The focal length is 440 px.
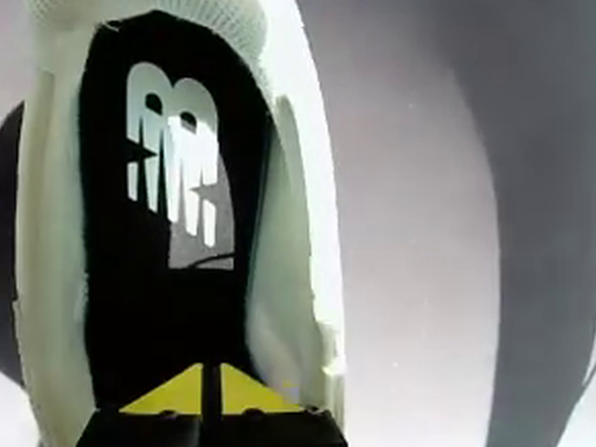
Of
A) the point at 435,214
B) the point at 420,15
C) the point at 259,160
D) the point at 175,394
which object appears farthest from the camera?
the point at 435,214

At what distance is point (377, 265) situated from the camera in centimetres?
20.3

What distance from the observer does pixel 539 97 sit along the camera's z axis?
0.665 feet

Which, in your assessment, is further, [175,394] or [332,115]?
[332,115]

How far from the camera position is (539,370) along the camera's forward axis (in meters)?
0.257

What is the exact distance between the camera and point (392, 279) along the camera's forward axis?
0.207 meters

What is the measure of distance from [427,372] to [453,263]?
6.5cm

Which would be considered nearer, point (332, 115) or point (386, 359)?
point (332, 115)

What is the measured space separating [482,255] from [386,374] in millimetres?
80

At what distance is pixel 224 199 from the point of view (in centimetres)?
13.7

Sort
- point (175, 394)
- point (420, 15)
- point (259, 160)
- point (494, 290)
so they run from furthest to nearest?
point (494, 290) > point (420, 15) > point (259, 160) > point (175, 394)

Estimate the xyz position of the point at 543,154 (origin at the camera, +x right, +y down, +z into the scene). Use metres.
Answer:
(0.139, -0.035, 0.212)

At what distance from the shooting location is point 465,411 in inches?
9.77

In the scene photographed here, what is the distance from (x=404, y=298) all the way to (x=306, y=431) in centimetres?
14.1

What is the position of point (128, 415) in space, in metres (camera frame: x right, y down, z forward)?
(-0.031, 0.038, 0.074)

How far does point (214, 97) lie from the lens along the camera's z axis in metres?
0.125

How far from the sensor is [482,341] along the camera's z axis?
0.233m

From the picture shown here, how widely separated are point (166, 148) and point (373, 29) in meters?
0.108

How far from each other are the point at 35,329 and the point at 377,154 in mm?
151

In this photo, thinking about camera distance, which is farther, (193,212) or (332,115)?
(332,115)

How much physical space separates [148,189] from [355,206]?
0.319 ft

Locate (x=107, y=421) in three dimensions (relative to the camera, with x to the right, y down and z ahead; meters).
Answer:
(-0.034, 0.038, 0.070)

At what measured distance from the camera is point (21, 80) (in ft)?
0.478
